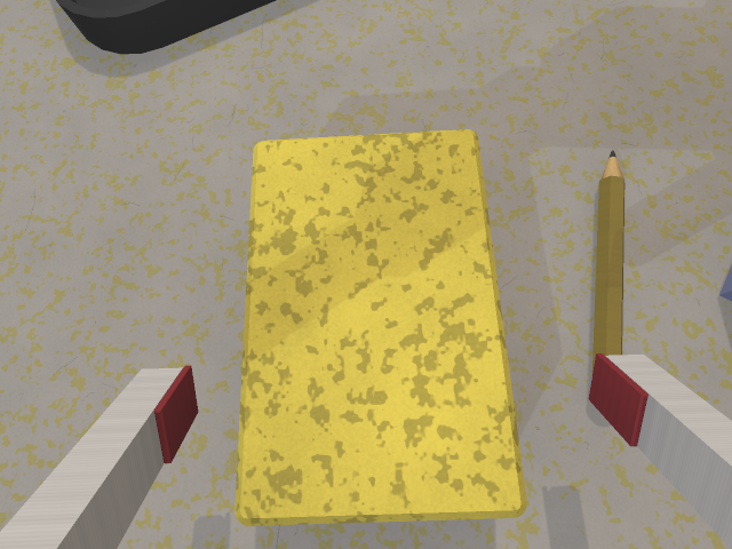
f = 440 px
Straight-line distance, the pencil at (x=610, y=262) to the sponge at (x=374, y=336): 88 mm.
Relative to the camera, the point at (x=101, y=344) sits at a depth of 156 mm.
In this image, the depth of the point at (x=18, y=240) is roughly 170 mm.
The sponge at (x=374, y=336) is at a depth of 117 mm.
